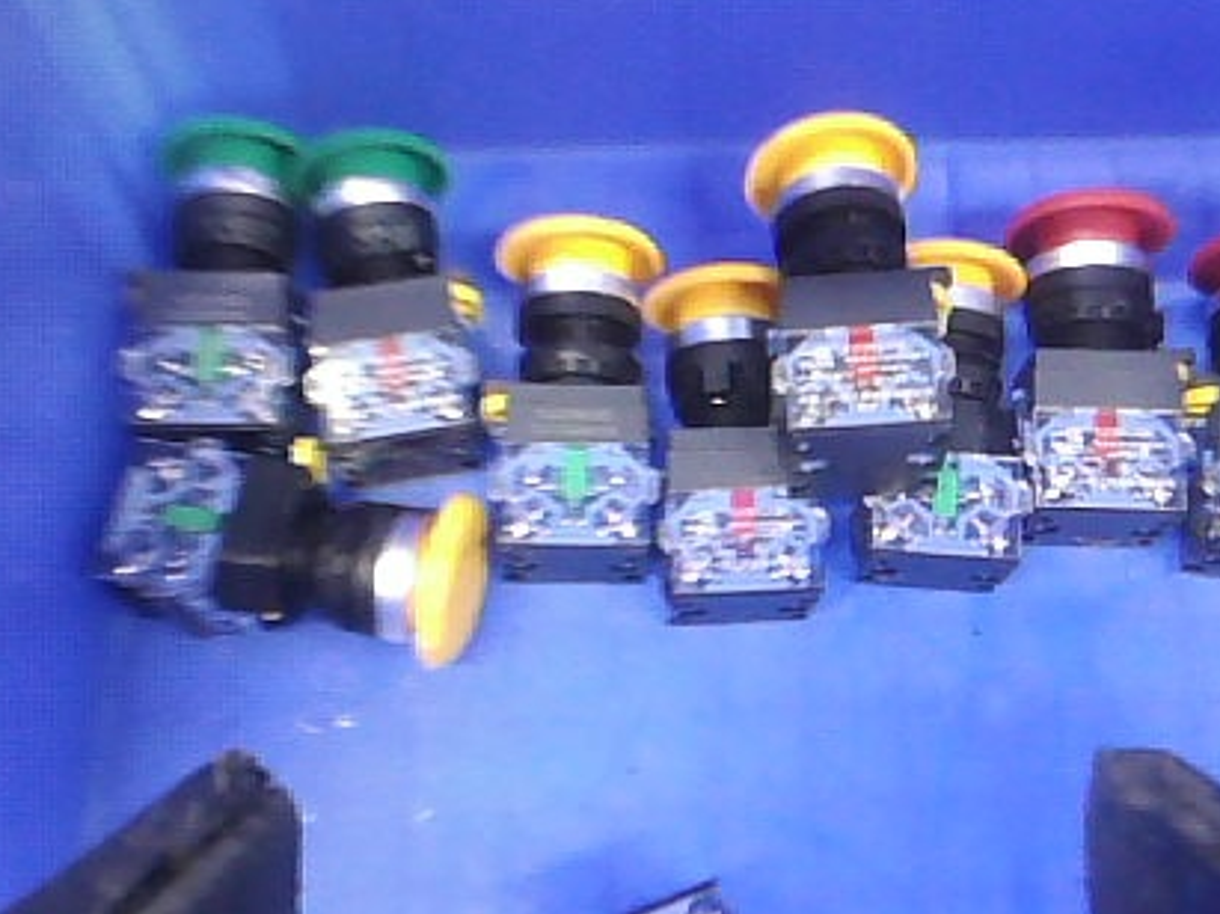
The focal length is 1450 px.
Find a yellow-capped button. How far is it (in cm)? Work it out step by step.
Location: (847, 137)
Edge pixels: (746, 171), (913, 148)
Apparent span = sqrt((913 - 746)^2 + (171 - 148)^2) = 169 px
Real span: about 3.7 cm
Distance = focal length * real span / apparent span = 1450 * 3.7 / 169 = 31.7 cm
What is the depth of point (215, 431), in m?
0.316
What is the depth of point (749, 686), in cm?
32.9
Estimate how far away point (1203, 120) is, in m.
0.372
